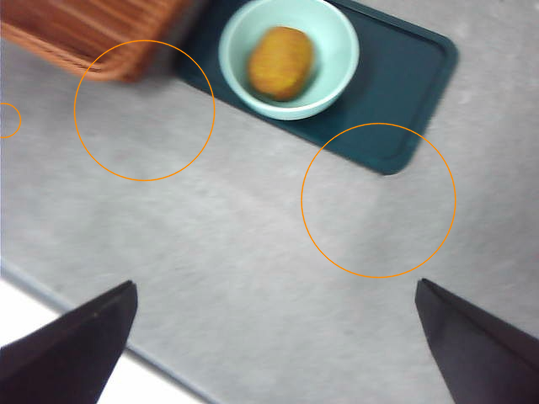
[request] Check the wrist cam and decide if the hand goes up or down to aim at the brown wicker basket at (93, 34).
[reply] up
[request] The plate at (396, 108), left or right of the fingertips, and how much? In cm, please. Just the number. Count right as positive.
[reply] 12
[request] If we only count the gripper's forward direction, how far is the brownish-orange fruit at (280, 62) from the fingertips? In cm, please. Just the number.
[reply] 27
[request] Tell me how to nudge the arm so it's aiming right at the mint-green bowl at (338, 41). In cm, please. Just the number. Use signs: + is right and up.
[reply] (6, 8)
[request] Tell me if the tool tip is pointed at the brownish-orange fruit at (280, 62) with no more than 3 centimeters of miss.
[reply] No
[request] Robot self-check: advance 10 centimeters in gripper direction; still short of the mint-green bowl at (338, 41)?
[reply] Yes
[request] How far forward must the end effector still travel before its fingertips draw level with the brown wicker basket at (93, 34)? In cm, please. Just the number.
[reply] 35
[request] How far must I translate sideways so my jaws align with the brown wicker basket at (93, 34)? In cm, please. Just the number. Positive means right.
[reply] -20
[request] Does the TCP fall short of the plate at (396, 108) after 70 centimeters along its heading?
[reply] No
